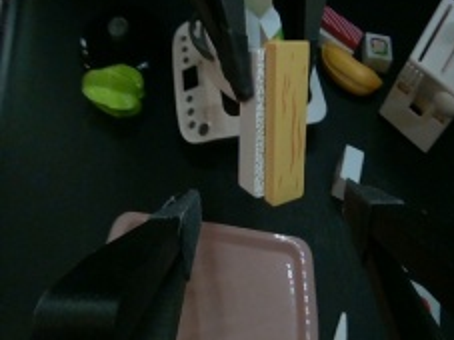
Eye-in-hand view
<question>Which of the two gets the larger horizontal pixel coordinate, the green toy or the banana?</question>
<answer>the banana</answer>
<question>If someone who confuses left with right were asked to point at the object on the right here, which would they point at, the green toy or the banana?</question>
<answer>the green toy</answer>
